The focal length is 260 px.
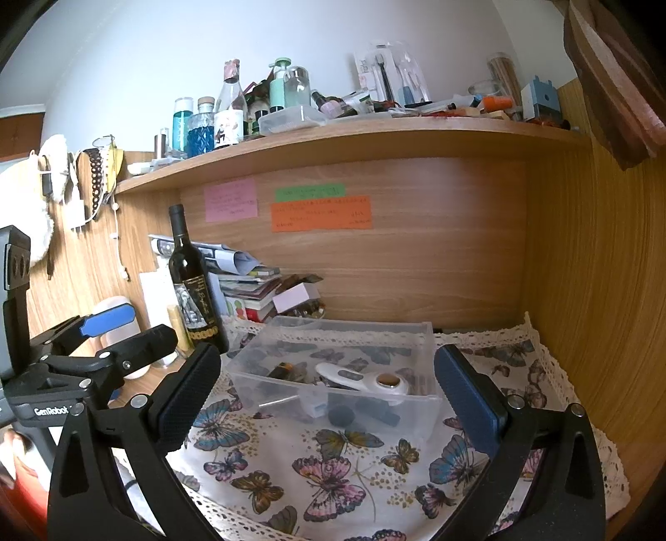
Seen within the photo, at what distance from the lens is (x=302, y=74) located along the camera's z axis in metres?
0.314

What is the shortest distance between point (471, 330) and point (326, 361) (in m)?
0.278

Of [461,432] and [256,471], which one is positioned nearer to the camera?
[256,471]

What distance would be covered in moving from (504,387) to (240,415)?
1.213ft

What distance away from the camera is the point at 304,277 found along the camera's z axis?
53.7 cm

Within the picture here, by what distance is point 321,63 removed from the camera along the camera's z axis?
399 mm

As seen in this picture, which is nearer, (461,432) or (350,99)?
(350,99)

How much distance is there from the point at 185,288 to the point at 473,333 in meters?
0.513

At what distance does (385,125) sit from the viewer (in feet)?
0.728

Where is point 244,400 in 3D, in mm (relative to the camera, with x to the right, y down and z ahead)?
(-111, 168, 304)

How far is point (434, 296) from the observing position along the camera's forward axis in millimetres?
474

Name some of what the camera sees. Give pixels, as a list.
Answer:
- wooden side wall (590, 291)

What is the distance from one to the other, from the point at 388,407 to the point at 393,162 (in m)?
0.391

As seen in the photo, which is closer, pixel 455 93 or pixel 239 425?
pixel 239 425

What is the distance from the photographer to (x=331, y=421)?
270 mm

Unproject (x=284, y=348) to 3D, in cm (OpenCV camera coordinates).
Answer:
(-7.7, 13.3, 45.1)

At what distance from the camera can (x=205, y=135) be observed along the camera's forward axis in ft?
1.024

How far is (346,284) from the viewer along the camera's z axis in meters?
0.516
